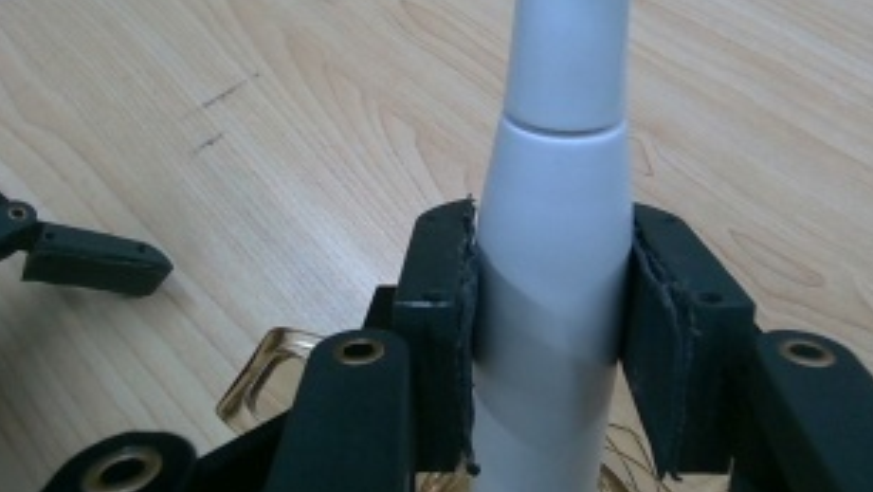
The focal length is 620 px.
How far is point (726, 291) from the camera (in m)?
0.08
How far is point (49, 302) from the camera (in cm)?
22.4
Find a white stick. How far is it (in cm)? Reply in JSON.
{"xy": [555, 217], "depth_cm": 8.1}
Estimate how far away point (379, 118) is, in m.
0.27
